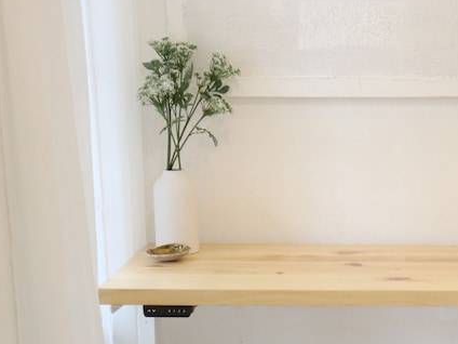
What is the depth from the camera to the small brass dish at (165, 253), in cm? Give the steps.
Edges: (147, 255), (190, 249)
Real size across the view ≈ 11.2 cm
Apparent size = sqrt((190 - 147)^2 + (255 - 249)^2) = 43 px
Focal length ≈ 920 px
Depth = focal length * real size / apparent size = 920 * 11.2 / 43 = 239.6 cm
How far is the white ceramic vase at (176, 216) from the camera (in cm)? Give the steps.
Edges: (174, 170), (176, 243)
Real size across the view ≈ 19.7 cm
Apparent size = sqrt((176 - 174)^2 + (243 - 170)^2) = 73 px
Depth = focal length * real size / apparent size = 920 * 19.7 / 73 = 248.3 cm
